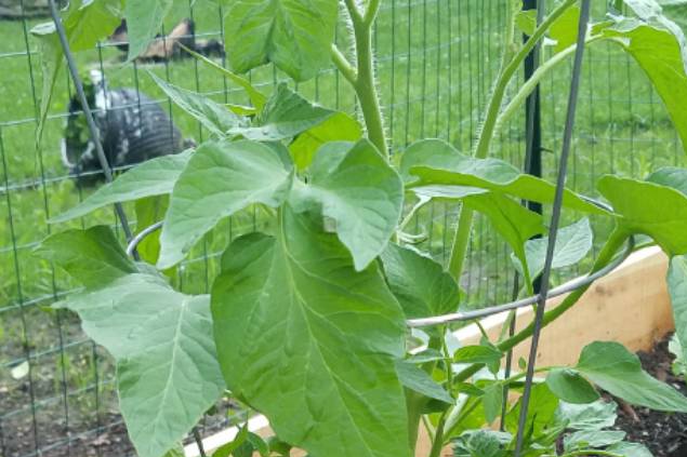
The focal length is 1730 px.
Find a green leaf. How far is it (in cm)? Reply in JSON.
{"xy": [317, 352], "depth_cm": 78.7}
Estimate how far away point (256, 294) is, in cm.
79.2
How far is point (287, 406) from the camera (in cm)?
78.9
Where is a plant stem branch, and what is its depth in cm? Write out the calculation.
Position in the image: (368, 79)
Opposite edges: (351, 0), (384, 157)
Size in pixels = √((384 - 351)² + (157 - 0)²) = 160 px
Real size ≈ 8.6 cm
Distance from the camera = focal length × real size / size in pixels = 1730 × 8.6 / 160 = 93.0 cm
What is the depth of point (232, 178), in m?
0.77
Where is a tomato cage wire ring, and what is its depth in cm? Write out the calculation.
Position in the image: (468, 312)
Opposite edges: (127, 252), (616, 269)
Size in pixels = √((616 - 127)² + (269 - 252)²) = 489 px
Real size ≈ 25.7 cm
Distance from the camera = focal length × real size / size in pixels = 1730 × 25.7 / 489 = 90.9 cm
